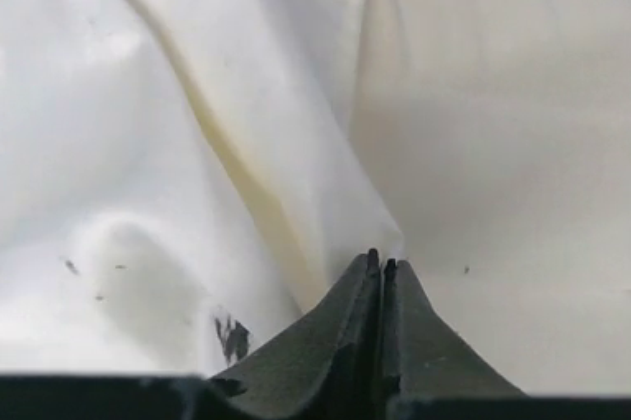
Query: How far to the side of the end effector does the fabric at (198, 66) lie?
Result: 0.054 metres to the left.
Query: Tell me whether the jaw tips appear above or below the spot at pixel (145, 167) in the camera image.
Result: Below.
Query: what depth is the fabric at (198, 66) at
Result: Roughly 0.181 metres.
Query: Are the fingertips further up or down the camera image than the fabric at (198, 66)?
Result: Down.
